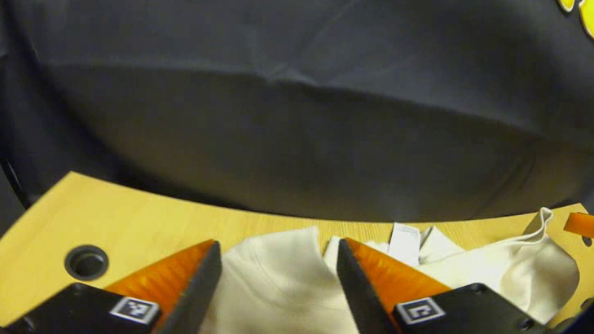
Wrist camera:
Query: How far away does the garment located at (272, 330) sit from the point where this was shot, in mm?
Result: Approx. 164 mm.
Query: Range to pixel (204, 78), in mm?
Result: Approx. 203 mm.
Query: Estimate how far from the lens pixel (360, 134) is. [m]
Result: Approx. 0.229 m.
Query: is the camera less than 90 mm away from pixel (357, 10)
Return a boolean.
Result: False
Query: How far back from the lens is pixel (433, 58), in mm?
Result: Approx. 180 mm.
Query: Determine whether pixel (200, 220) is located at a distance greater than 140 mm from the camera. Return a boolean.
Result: True
